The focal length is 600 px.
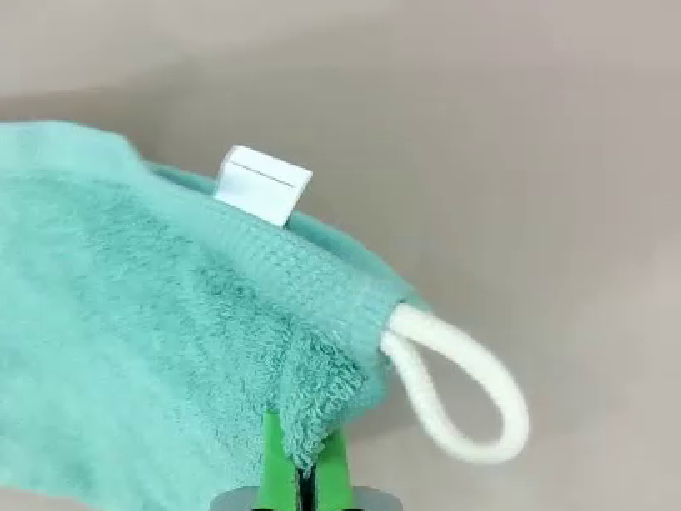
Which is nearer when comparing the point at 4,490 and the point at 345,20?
the point at 345,20

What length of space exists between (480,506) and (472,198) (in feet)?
0.519

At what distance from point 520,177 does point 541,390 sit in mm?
101

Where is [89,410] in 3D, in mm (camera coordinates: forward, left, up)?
(242, 110, -68)

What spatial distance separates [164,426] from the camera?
234mm

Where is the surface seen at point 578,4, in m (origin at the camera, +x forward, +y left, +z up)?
(0.224, -0.100, 0.105)

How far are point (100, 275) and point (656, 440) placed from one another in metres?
0.285

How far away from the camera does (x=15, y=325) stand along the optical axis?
23.1cm

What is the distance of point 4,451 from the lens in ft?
0.838

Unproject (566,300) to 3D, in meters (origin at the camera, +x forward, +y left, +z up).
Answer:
(0.258, -0.102, -0.019)

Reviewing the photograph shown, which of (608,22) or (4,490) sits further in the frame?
(4,490)

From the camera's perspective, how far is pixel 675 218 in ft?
0.824

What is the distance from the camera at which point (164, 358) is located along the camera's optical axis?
0.225 meters

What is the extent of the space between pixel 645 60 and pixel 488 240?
4.24 inches

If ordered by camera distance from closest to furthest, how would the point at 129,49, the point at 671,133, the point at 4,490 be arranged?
the point at 129,49 < the point at 671,133 < the point at 4,490

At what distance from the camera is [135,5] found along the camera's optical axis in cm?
21.4

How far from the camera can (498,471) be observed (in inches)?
11.04

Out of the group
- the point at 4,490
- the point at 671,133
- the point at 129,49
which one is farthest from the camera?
the point at 4,490

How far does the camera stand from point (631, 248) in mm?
253

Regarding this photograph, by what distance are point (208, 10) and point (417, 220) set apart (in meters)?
0.117

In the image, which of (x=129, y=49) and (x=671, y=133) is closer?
(x=129, y=49)

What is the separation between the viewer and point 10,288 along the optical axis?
0.725ft

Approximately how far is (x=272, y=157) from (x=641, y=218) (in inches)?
6.49
